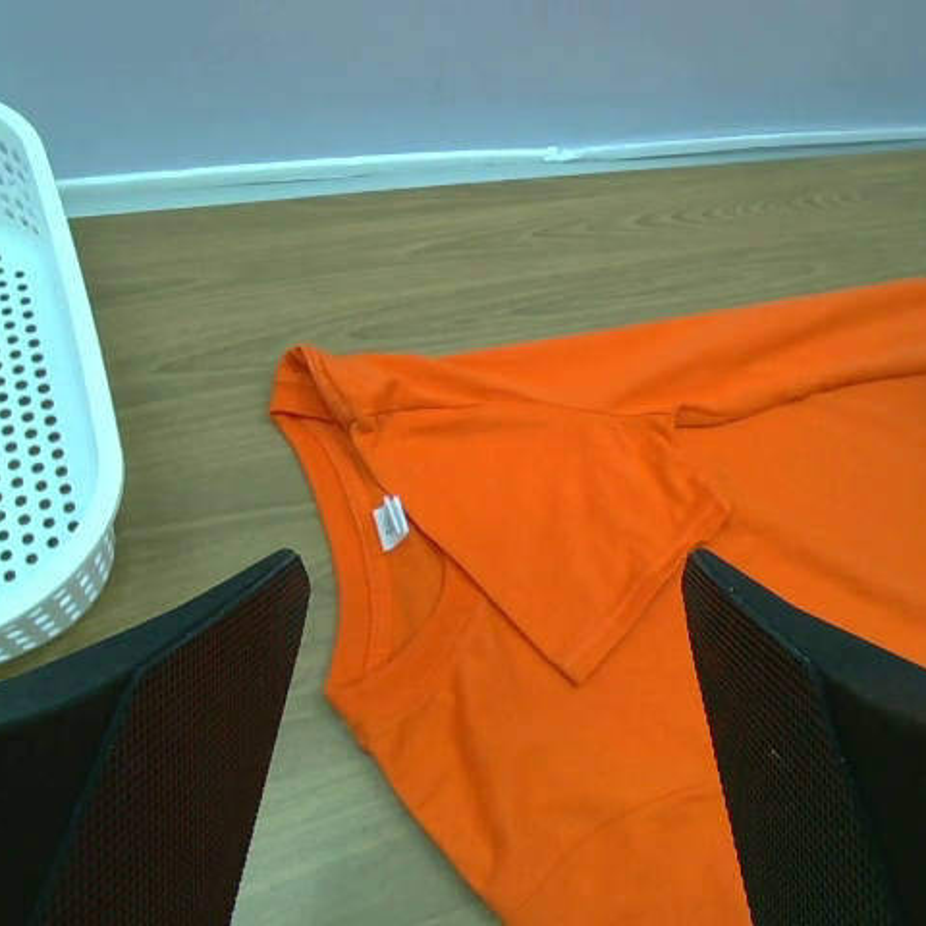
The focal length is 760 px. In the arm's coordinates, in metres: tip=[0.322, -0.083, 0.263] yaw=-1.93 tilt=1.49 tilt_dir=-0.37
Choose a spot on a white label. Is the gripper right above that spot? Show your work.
White label: at (390, 521)
Where the gripper would land: (423, 806)
Offset right in the image ~ -0.030 m
Offset up in the image ~ 0.146 m
Image right, in the arm's axes = (cos(yaw), sin(yaw)) = (cos(-1.93), sin(-1.93)) = (-0.352, -0.936)
Image up, in the arm's axes = (-sin(yaw), cos(yaw)) = (0.936, -0.352)
Move = offset right * image right + offset up * image up = -0.030 * (-0.352, -0.936) + 0.146 * (0.936, -0.352) = (0.147, -0.023) m
Goal = tip + move = (0.322, -0.083) + (0.147, -0.023) = (0.469, -0.106) m
Distance to move = sqrt(0.147**2 + (-0.023)**2) = 0.149 m
Lined up (within 0.02 m)? 0.149 >= 0.02, so no
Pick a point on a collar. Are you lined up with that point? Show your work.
Collar: at (363, 579)
Where the gripper would land: (423, 806)
Offset right in the image ~ -0.041 m
Offset up in the image ~ 0.112 m
Image right, in the arm's axes = (cos(yaw), sin(yaw)) = (cos(-1.93), sin(-1.93)) = (-0.352, -0.936)
Image up, in the arm's axes = (-sin(yaw), cos(yaw)) = (0.936, -0.352)
Move = offset right * image right + offset up * image up = -0.041 * (-0.352, -0.936) + 0.112 * (0.936, -0.352) = (0.119, -0.001) m
Goal = tip + move = (0.322, -0.083) + (0.119, -0.001) = (0.441, -0.084) m
Distance to move = sqrt(0.119**2 + (-0.001)**2) = 0.119 m
Lined up (within 0.02 m)? 0.119 >= 0.02, so no
